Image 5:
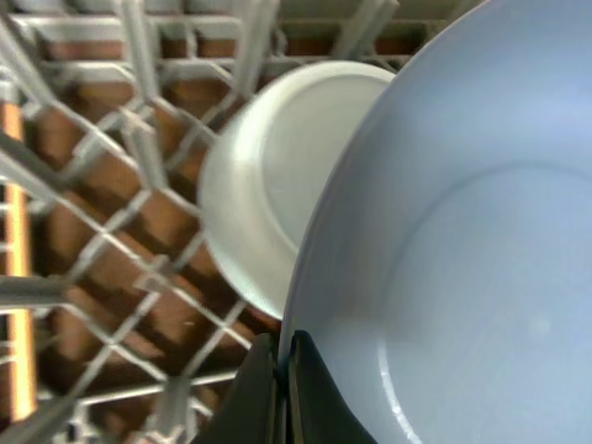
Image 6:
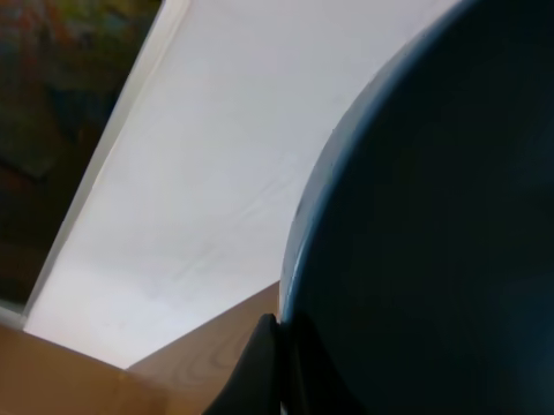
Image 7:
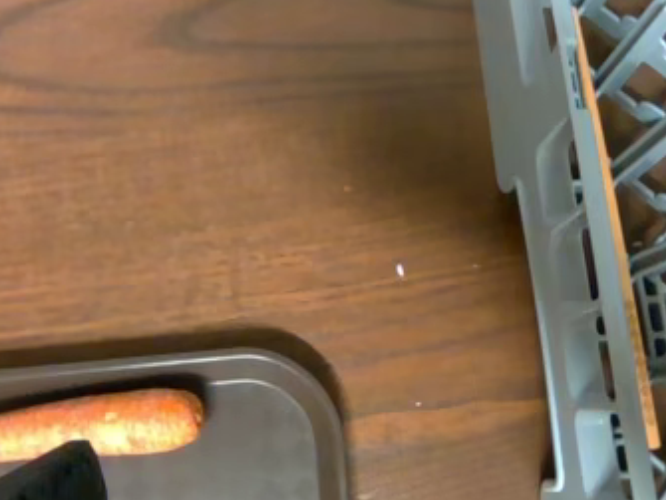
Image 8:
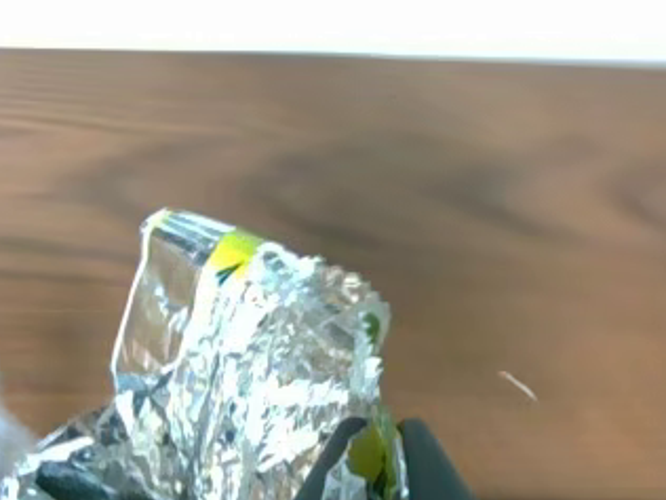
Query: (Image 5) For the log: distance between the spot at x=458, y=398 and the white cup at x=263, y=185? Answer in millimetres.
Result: 93 millimeters
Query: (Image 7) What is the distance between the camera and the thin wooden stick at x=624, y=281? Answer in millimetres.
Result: 241 millimeters
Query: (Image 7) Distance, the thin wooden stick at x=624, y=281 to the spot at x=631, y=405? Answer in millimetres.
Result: 47 millimeters
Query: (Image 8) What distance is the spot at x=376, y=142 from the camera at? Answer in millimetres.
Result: 391 millimeters
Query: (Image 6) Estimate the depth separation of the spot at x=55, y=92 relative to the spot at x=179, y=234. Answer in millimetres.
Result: 966 millimeters
